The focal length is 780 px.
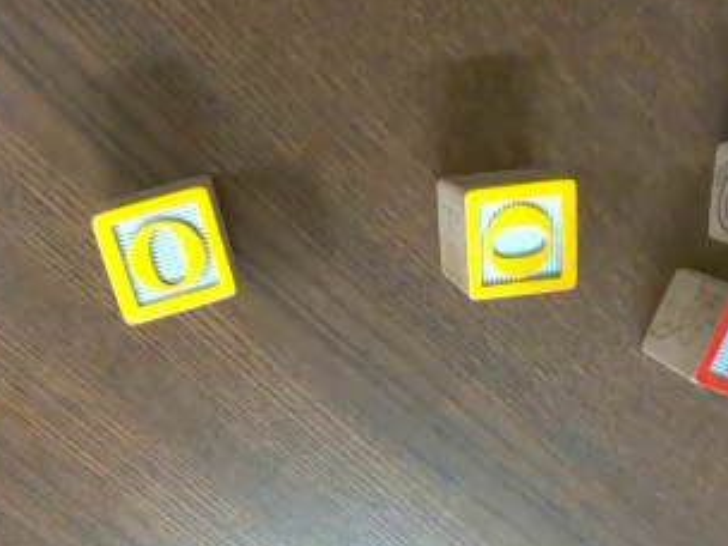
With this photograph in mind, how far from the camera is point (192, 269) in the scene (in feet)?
0.66

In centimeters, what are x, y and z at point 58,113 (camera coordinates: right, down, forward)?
(-8.7, -4.5, 21.6)

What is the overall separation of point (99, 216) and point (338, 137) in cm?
7.4

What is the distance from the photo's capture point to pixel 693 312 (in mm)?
238

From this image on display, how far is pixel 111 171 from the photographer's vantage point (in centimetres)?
22.1

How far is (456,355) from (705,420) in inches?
3.59

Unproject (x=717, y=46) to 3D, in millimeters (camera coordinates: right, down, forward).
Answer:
(106, -68, 243)

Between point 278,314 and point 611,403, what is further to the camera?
point 611,403

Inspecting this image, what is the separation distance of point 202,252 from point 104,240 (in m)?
0.03

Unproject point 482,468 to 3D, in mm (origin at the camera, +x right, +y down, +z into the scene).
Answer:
(39, 65, 259)

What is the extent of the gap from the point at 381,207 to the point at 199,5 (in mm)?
77

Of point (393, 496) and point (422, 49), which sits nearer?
point (422, 49)

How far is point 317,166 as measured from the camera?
23.1 centimetres

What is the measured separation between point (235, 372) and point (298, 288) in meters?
0.03

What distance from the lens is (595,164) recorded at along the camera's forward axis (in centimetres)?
24.4

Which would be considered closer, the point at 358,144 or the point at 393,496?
the point at 358,144

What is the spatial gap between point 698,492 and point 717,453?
15 millimetres

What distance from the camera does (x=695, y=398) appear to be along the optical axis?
26.7 centimetres

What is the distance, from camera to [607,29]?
0.775 ft

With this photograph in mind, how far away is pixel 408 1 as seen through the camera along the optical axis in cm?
22.6

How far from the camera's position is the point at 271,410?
24.4 cm
